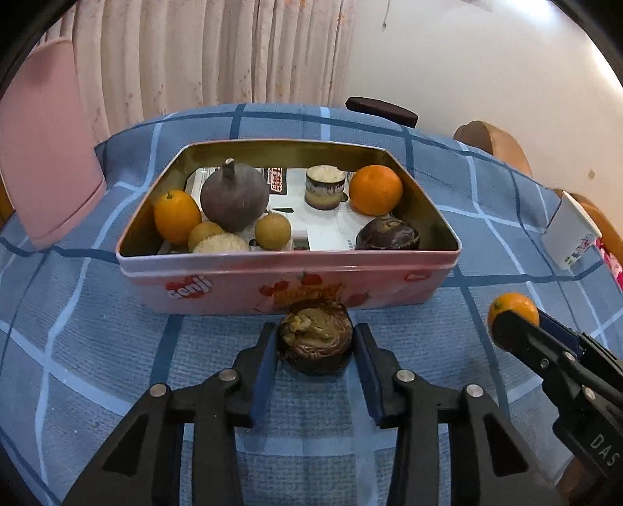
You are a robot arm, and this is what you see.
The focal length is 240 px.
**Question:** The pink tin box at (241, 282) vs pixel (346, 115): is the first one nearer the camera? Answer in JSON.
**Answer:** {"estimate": true}

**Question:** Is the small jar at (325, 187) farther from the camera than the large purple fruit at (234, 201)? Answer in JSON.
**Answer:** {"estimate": true}

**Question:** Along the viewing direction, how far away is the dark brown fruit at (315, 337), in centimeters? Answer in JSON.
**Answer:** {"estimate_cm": 10.7}

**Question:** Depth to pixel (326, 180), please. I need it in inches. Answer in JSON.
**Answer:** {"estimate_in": 7.2}

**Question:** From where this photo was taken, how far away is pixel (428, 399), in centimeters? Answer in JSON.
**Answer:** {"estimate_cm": 6.3}

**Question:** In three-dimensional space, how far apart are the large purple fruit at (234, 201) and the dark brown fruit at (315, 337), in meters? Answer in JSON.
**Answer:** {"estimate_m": 0.101}

